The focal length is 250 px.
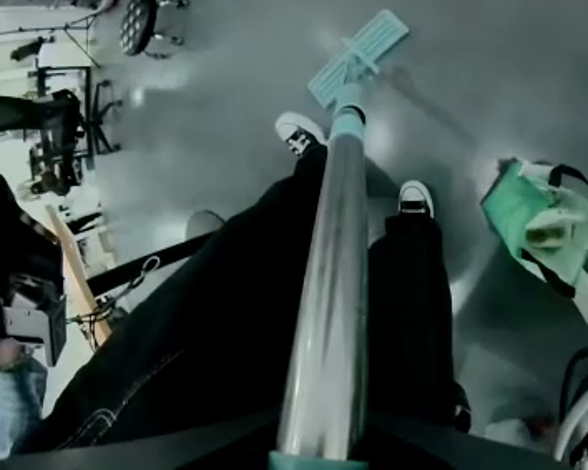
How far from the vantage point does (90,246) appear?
367.4 cm

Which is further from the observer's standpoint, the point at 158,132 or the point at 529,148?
the point at 158,132

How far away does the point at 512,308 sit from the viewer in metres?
0.59

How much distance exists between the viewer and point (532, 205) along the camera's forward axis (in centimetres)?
40.7

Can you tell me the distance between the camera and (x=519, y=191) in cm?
45.9

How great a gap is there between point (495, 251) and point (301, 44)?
3.125ft

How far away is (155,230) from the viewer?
189.9cm

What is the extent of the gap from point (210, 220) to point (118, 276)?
0.59m

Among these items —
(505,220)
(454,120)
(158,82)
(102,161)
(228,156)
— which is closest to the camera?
(505,220)

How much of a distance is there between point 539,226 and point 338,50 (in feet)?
2.63

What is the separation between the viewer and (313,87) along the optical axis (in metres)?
0.81

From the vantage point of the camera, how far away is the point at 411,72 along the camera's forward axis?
0.65 meters

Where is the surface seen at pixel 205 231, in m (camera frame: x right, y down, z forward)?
(-0.516, -0.027, 1.443)

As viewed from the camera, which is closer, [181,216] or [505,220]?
[505,220]

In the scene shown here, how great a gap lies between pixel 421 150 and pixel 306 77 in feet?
1.57

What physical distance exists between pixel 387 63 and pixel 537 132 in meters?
0.47

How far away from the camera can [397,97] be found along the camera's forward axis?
27.25 inches

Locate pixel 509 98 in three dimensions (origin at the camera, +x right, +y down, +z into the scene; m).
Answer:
(0.553, -0.392, 0.505)

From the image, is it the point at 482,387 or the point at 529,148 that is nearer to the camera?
the point at 529,148

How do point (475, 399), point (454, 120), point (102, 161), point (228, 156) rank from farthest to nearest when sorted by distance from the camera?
point (102, 161) > point (228, 156) > point (475, 399) > point (454, 120)

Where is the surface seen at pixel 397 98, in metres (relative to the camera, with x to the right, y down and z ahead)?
(0.302, -0.423, 0.694)

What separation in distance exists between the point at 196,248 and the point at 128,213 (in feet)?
4.97

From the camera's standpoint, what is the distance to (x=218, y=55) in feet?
3.45
